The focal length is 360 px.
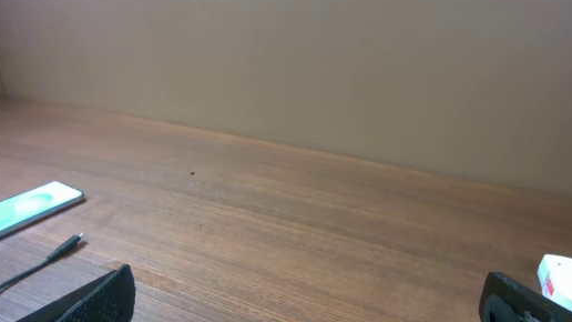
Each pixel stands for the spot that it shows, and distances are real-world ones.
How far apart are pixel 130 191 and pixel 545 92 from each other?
23.91 inches

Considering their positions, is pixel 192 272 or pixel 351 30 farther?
pixel 351 30

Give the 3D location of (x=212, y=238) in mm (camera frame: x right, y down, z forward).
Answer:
(-84, 89, 422)

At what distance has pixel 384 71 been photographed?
565 millimetres

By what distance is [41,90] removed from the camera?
0.866 m

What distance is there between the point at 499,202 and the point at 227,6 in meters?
0.537

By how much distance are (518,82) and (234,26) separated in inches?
18.19

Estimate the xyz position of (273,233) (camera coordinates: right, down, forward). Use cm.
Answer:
(-1.5, 8.7, 43.3)

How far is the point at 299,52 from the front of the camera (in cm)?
60.3

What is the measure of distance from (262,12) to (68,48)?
1.513 feet

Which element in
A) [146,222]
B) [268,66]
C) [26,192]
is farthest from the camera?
[268,66]

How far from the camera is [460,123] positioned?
0.553m

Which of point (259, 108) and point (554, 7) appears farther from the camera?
point (259, 108)

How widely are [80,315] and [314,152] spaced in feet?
1.914

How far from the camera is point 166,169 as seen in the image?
1.885 ft

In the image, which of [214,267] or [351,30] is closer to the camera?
[214,267]

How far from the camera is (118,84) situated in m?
0.775

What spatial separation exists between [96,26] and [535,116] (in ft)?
2.646

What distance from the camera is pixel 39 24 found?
0.787 meters

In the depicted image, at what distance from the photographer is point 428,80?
1.787ft

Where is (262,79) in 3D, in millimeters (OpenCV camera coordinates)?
(-42, -146, 649)

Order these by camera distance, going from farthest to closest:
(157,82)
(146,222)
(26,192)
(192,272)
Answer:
(157,82)
(26,192)
(146,222)
(192,272)

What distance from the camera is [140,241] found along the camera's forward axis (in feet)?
1.355
